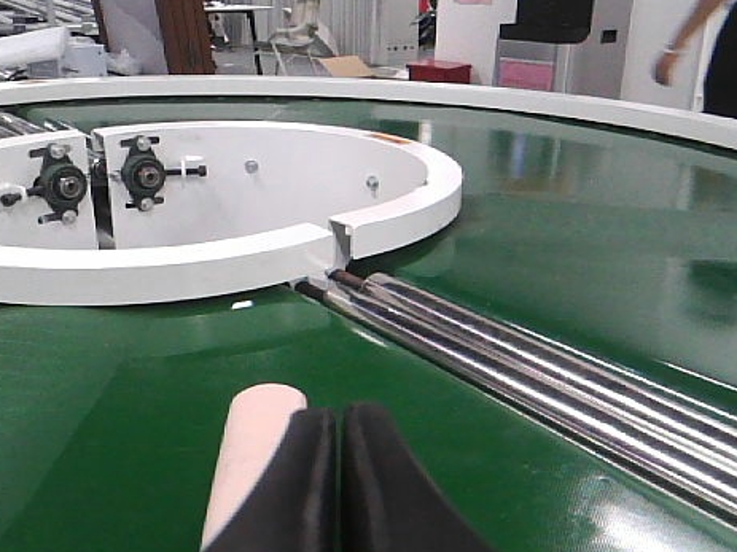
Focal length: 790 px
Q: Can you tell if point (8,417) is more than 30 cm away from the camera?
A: Yes.
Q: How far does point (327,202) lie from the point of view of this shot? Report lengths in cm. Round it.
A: 110 cm.
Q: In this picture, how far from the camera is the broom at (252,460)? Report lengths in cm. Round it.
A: 33 cm.
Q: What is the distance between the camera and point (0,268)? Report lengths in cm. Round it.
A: 59 cm.
